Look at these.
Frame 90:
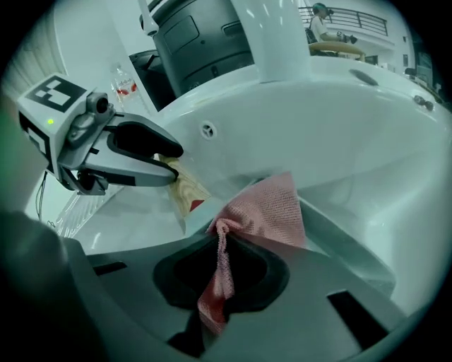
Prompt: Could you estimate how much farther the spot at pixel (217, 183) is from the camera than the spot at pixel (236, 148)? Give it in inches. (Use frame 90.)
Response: about 2.4 inches

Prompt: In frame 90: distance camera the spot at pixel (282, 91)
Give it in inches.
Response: about 2.5 inches

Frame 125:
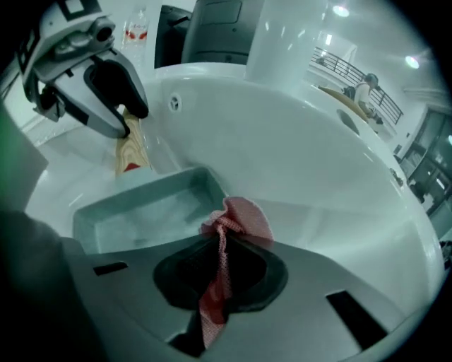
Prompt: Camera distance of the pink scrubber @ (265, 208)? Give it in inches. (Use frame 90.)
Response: about 4.6 inches

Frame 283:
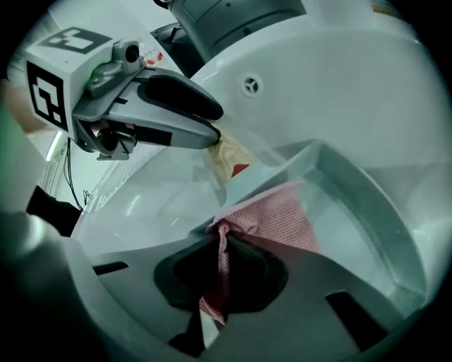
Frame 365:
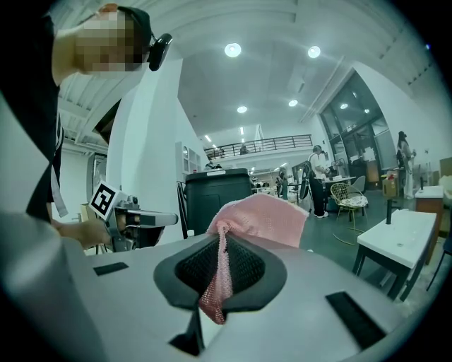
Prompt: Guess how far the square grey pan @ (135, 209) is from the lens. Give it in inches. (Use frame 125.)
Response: about 4.0 inches

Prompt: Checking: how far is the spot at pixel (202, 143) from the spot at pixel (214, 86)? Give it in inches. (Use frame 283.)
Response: about 3.9 inches

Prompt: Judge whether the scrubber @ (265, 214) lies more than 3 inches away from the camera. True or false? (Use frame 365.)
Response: true

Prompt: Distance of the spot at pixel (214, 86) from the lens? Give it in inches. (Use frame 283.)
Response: about 4.9 inches

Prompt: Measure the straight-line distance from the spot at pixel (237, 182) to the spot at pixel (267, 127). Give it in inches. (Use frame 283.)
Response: about 3.3 inches

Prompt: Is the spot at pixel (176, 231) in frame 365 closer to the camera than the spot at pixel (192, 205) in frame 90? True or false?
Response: false

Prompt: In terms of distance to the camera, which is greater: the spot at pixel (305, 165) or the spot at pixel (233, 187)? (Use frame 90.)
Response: the spot at pixel (233, 187)

